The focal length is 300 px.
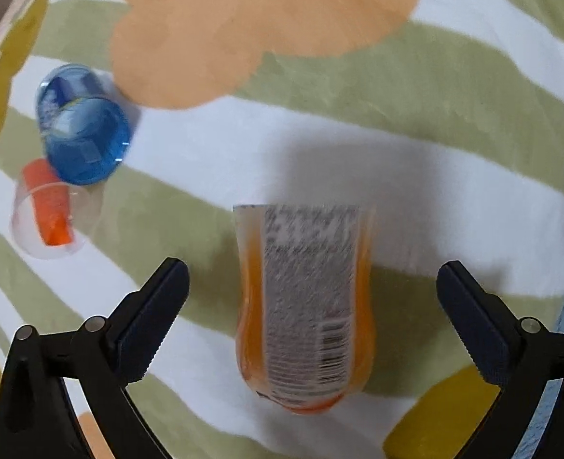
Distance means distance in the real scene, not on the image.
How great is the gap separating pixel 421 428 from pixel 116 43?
1.224 feet

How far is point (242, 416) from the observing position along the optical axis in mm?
169

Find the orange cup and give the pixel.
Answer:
(305,307)

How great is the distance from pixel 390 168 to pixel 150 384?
0.717 feet

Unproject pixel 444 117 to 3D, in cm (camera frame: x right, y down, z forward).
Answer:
(9.0, -6.0, 13.8)

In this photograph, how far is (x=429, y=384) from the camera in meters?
0.142

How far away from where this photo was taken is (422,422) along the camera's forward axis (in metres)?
0.144

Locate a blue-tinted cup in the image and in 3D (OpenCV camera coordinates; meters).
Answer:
(83, 133), at (-0.139, -0.058, 0.163)

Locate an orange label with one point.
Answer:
[47,210]

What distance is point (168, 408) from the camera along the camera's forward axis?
18.1 centimetres

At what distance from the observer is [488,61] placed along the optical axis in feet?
0.426

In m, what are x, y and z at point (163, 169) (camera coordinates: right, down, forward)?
(-0.078, -0.036, 0.181)

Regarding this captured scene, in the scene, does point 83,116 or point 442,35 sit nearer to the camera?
point 442,35

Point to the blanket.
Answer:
[411,152]

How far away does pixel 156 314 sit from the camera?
92 millimetres

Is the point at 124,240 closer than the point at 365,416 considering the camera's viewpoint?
No

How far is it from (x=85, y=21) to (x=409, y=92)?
1.039 ft

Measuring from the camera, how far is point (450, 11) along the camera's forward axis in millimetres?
134

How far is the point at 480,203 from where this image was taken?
13.5 cm

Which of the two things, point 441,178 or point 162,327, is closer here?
point 162,327

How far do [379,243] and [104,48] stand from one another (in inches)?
10.77
